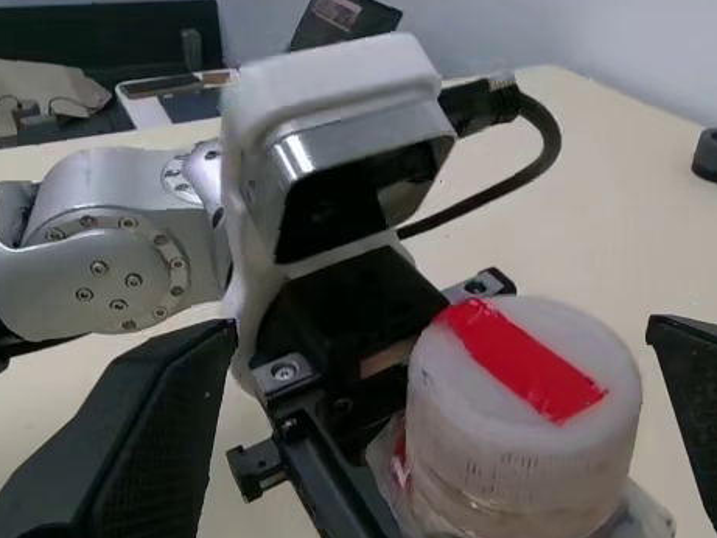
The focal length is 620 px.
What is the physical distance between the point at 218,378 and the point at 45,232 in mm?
150

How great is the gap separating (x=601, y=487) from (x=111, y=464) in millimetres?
80

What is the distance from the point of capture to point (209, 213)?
0.740 feet

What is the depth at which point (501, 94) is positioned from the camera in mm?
167

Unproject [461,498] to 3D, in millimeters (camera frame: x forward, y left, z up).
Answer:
(107, -18, -41)

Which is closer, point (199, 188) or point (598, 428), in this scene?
point (598, 428)

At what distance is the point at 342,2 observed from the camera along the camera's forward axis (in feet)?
3.67

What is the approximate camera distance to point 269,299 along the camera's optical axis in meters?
0.18

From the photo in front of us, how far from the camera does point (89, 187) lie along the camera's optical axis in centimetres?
22.3

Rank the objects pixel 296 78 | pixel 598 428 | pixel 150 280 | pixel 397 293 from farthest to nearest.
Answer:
pixel 150 280
pixel 397 293
pixel 296 78
pixel 598 428

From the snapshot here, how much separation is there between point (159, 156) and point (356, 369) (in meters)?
0.14

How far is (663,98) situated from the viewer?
0.77 m

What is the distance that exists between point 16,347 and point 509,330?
20.9 centimetres

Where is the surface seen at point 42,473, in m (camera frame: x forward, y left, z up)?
(0.063, 0.032, -0.021)

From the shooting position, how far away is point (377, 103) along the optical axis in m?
0.13

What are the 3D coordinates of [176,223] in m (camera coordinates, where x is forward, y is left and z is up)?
(0.222, 0.065, 0.016)

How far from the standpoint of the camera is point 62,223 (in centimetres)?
21.4

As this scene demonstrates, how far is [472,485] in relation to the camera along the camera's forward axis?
104mm

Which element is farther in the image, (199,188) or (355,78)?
(199,188)

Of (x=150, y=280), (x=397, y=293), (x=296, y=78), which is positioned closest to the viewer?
(x=296, y=78)

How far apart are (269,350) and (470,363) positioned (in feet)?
0.28

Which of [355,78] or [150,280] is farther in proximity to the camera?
[150,280]

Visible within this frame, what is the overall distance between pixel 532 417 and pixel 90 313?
0.18 m
